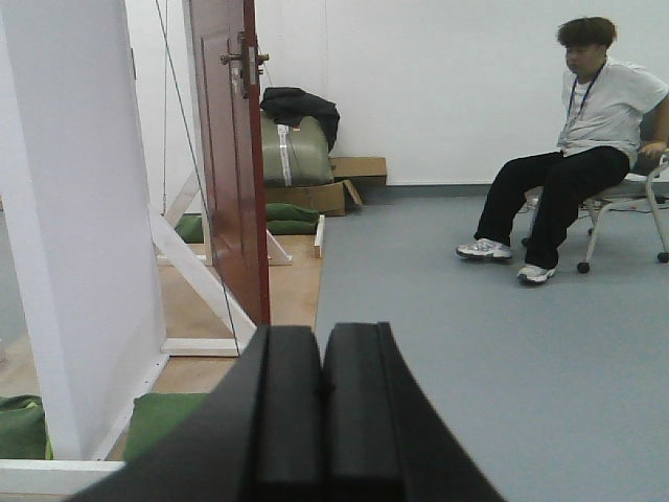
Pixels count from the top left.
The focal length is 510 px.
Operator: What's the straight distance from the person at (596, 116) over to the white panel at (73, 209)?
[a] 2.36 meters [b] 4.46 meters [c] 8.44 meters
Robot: a
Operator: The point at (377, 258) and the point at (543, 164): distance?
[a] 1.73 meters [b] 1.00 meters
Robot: b
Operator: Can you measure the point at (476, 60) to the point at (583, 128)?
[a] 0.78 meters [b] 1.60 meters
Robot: b
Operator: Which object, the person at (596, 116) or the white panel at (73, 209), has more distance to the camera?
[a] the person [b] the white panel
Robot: a
